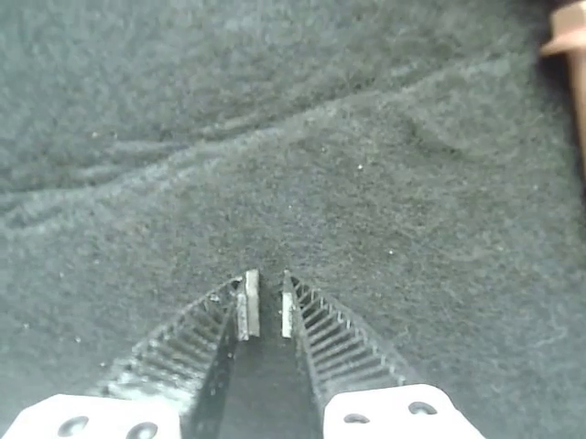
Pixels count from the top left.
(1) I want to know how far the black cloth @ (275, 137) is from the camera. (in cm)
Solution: approx. 13.6 cm
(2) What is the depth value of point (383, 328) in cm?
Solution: approx. 14.3 cm
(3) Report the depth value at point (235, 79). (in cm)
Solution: approx. 13.3 cm
